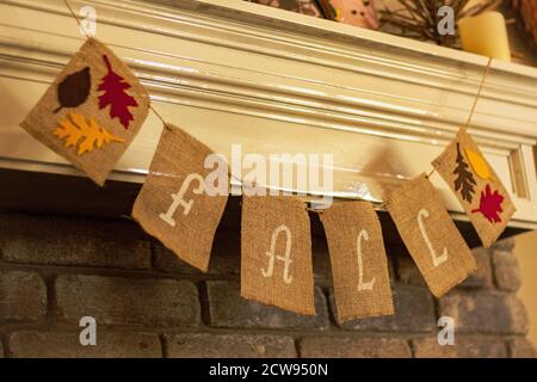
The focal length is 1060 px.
Question: Would a 4.8 centimetres slot accommodate the burlap pennant near (91,111) widthwise?
Answer: no

Question: Please estimate the real-world length of the red brick near (79,351), taking its longest visible dimension. No need to be exact. Write numbers in words.
Answer: twenty-one centimetres

Question: Please estimate the real-world length of the white painted letter near (279,257), taking its longest visible dimension. No need to be exact. Write numbers in words.
Answer: seven centimetres

Question: What is the longest measurement of the red felt leaf near (116,96)? No need to be exact. Write numbers in words.
Answer: nine centimetres

Question: Please give distance of the white painted letter near (279,257) from the red brick near (79,351). No need to be exact. Write numbers in words.
Answer: thirty-two centimetres

